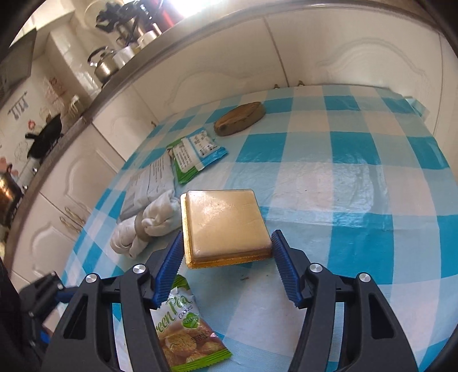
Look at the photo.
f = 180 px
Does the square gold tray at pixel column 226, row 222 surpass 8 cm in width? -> no
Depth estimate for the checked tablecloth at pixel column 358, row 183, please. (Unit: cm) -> Roughly 12.9 cm.
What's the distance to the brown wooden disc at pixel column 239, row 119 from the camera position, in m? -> 0.246 m.
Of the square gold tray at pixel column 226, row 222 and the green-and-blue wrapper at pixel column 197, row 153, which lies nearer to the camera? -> The square gold tray.
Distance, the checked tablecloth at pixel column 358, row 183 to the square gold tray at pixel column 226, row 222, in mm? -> 121 mm
